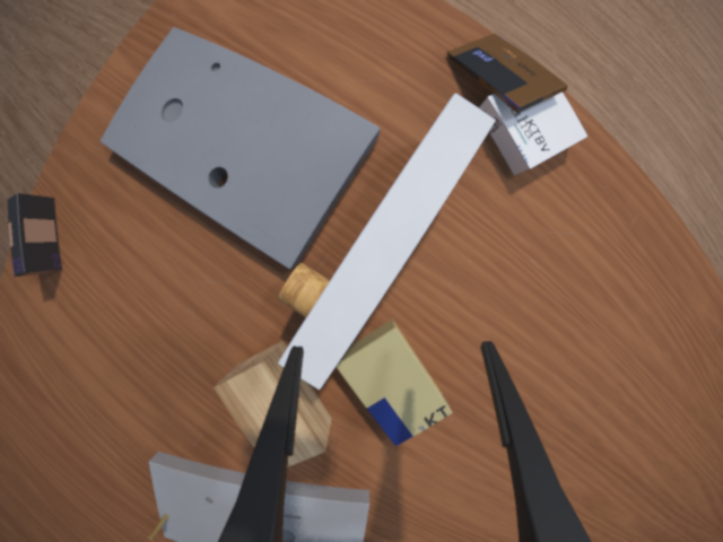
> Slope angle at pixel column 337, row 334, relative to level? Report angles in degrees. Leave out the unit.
0
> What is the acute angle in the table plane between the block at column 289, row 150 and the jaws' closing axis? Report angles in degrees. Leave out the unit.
33
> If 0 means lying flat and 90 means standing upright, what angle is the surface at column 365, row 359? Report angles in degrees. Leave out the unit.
0
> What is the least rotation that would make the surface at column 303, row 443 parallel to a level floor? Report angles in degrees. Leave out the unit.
0
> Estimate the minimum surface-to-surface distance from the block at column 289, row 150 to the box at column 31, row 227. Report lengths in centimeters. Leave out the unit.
8.7
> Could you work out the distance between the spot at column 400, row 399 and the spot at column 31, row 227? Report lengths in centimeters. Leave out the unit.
33.8
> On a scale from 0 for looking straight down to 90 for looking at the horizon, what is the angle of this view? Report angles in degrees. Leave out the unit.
4
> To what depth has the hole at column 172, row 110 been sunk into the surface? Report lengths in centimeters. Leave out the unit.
0.5
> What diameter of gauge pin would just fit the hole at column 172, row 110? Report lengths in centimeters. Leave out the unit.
2.0
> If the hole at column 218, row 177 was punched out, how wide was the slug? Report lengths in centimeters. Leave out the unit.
1.5
